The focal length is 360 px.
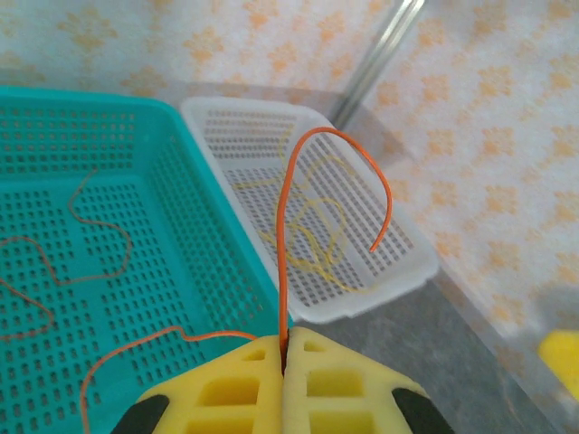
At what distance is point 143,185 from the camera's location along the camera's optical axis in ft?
1.57

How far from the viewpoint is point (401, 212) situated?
51.8 cm

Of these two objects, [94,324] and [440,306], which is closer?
[94,324]

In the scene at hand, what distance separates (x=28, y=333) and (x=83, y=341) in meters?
0.04

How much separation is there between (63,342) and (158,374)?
0.297 feet

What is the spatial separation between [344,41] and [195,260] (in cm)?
46.6

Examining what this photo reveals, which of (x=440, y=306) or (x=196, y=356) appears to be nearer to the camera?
(x=196, y=356)

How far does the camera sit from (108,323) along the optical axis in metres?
0.35

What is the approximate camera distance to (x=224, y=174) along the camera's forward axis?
562 millimetres

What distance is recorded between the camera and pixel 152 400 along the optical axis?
0.199 ft

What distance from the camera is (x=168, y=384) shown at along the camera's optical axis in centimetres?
6.6

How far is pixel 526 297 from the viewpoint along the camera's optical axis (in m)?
0.58

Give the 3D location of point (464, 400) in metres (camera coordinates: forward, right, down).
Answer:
(0.479, 0.244, 0.249)

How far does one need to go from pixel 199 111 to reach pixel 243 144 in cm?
10.4

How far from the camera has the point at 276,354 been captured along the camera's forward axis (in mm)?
77

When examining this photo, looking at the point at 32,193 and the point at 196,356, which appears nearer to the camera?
the point at 196,356

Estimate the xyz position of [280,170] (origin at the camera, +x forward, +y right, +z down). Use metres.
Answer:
(0.632, -0.008, -0.084)
